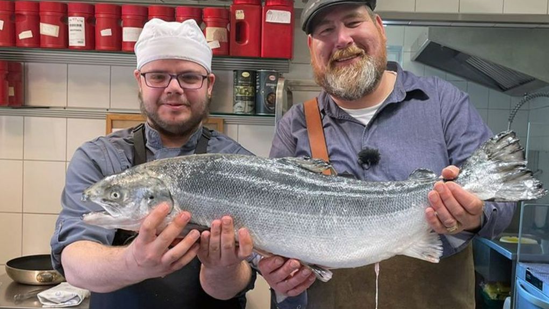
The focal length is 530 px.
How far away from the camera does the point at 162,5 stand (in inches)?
118

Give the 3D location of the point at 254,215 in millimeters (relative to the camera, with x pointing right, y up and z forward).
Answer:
(-50, -152, 1322)

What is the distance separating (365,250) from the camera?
4.46 feet

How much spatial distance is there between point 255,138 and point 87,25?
1.14 metres

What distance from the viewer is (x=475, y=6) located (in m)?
2.95

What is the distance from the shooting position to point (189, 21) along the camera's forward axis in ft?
6.19

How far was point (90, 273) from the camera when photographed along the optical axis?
1486 millimetres

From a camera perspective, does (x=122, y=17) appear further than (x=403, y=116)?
Yes

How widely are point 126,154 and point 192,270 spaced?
46 cm

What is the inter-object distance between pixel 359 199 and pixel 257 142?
73.7 inches

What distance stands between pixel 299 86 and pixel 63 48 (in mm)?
1367

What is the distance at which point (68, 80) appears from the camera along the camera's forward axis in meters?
3.26

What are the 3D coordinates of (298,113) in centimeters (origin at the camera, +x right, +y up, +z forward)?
(9, 15, 189)

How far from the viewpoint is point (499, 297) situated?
3796 millimetres

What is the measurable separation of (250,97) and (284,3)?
1.81ft

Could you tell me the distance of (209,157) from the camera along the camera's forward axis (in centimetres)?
137

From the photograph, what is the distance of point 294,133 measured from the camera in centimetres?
184

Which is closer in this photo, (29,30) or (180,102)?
(180,102)

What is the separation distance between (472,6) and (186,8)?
1601mm

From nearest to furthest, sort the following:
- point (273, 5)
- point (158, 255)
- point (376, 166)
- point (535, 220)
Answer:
point (158, 255), point (376, 166), point (273, 5), point (535, 220)

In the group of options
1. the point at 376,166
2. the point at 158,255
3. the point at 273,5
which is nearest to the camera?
the point at 158,255

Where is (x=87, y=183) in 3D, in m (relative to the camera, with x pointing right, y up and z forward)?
(-0.59, -0.09, 1.69)

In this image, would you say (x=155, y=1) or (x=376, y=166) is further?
(x=155, y=1)
